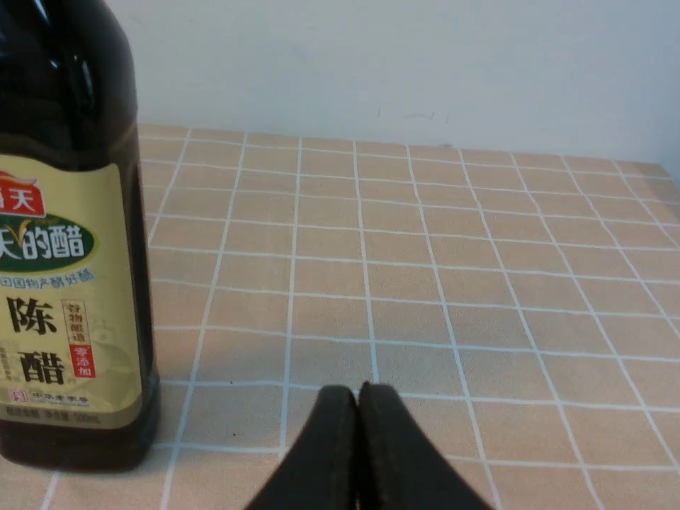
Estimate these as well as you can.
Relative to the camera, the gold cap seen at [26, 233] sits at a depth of 20.9 centimeters.
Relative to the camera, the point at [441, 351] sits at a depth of 38.8 centimeters.
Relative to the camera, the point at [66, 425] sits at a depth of 26.9 centimeters.
